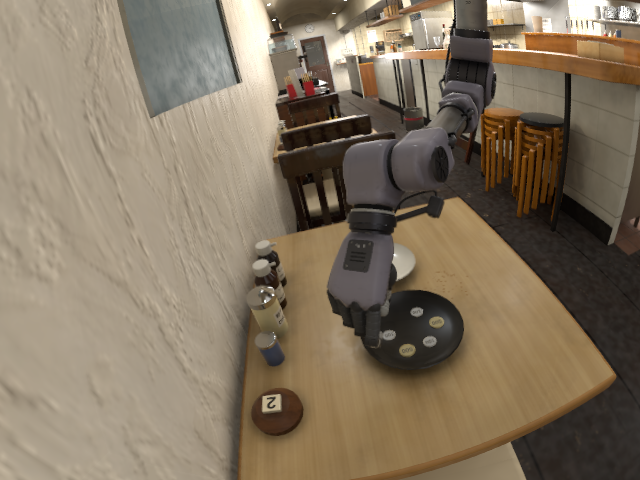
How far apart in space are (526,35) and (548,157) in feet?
3.730

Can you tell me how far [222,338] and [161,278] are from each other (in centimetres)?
18.4

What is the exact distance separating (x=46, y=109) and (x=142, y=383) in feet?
0.880

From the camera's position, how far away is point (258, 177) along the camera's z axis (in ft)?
3.734

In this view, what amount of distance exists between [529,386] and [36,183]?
61.6 cm

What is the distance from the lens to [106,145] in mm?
270

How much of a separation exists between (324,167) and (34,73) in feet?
2.974

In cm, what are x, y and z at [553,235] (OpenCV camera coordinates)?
(148.8, -2.9, 161.4)

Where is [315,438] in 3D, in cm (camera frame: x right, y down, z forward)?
(-0.6, 27.8, 37.9)

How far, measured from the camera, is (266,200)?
1.209 m

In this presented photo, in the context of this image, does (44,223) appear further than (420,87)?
No

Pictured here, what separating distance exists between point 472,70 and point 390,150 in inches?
11.37

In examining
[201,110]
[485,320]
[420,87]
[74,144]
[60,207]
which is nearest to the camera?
[60,207]

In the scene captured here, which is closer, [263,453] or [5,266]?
[5,266]

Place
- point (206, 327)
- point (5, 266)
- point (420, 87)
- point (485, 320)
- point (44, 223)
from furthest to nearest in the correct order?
point (420, 87)
point (485, 320)
point (206, 327)
point (44, 223)
point (5, 266)

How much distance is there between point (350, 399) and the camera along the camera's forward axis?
1.390ft

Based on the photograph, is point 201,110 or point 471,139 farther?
point 471,139

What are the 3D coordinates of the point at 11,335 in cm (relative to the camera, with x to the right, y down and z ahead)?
(-19.6, 6.1, 12.3)

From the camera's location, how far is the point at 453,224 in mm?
744

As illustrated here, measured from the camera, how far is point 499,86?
2159mm

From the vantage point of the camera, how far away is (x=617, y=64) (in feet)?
2.558

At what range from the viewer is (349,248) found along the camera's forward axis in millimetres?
391

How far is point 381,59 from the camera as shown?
5.151 meters
